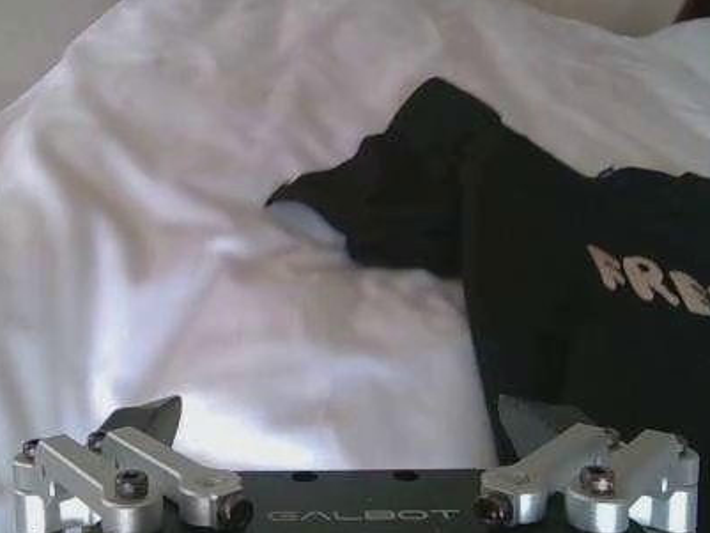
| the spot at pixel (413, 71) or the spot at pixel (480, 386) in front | spot at pixel (480, 386) |
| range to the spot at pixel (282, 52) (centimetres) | 76.9 |
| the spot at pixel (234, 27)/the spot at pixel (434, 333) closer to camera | spot at pixel (434, 333) |
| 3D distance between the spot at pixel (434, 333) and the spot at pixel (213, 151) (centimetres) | 22.5 |
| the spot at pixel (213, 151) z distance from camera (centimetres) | 50.9 |
